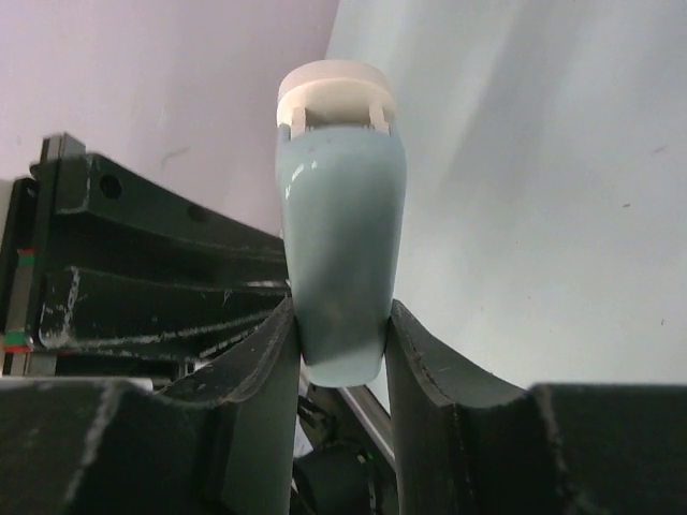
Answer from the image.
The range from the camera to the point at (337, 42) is 40.7 cm.
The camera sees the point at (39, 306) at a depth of 13.6 cm.
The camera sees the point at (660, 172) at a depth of 18.9 cm.
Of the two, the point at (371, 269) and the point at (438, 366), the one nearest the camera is the point at (438, 366).
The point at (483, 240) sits 26.7 cm from the camera.
